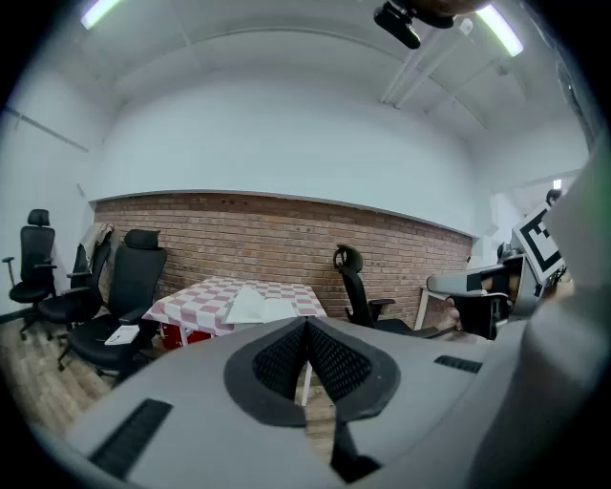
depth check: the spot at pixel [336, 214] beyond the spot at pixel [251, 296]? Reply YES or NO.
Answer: YES
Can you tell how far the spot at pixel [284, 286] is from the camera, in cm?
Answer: 104.7
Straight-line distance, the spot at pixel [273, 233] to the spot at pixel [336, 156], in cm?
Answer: 81.1
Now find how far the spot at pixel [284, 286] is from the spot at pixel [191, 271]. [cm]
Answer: 81.8
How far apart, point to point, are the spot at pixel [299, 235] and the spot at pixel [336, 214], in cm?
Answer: 36.2
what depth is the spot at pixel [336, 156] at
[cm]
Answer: 104.7
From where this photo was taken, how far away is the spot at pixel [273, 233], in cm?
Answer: 112.4
